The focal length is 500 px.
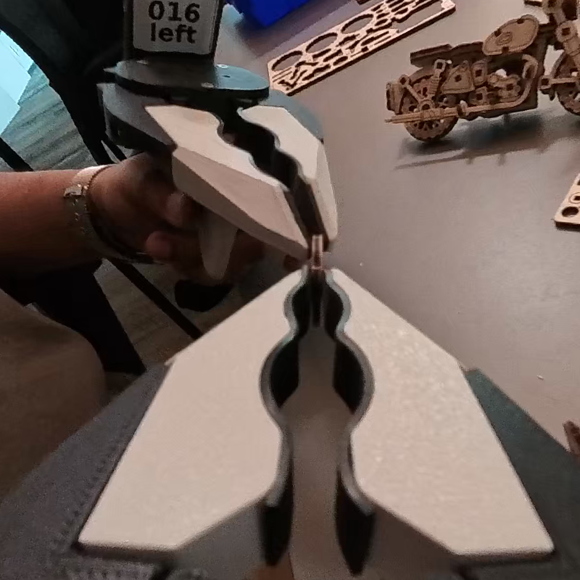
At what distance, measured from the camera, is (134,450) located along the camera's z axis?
0.255 ft

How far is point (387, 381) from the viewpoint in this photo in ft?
0.29

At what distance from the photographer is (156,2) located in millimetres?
241

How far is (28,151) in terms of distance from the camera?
3831mm

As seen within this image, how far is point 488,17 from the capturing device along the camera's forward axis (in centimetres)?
37.4

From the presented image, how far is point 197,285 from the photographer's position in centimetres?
30.1

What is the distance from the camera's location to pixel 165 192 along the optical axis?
9.81 inches
